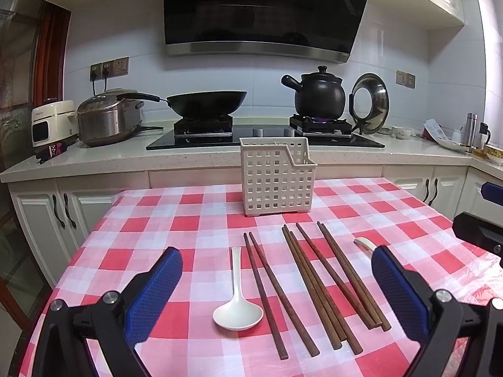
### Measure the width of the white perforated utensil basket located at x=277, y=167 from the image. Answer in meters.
approx. 0.14m

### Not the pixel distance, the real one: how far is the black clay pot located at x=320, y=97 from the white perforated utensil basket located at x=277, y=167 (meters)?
approx. 0.51m

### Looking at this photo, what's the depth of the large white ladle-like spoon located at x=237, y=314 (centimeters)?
approx. 23cm

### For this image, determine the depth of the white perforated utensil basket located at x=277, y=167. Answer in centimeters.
approx. 43cm

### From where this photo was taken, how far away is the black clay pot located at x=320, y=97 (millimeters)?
approx. 813mm

